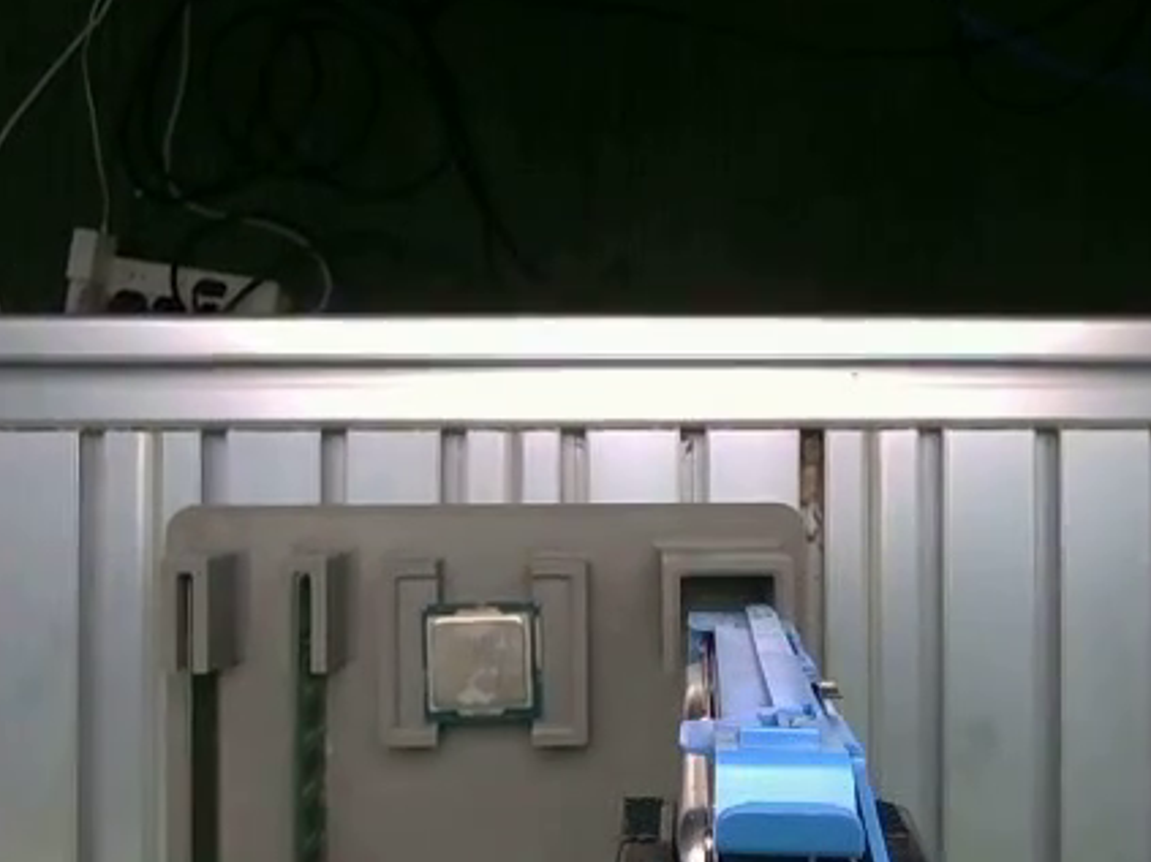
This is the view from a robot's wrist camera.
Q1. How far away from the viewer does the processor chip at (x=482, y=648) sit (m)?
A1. I'd estimate 0.336 m.

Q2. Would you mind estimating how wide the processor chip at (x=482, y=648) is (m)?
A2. Just about 0.035 m.

